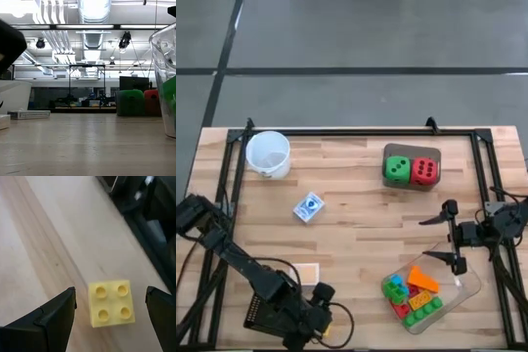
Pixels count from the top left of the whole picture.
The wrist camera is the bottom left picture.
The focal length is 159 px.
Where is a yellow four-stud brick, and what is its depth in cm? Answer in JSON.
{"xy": [110, 304], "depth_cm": 11.9}
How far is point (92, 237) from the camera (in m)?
0.16
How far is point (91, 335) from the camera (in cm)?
13.1
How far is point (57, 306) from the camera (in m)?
0.07
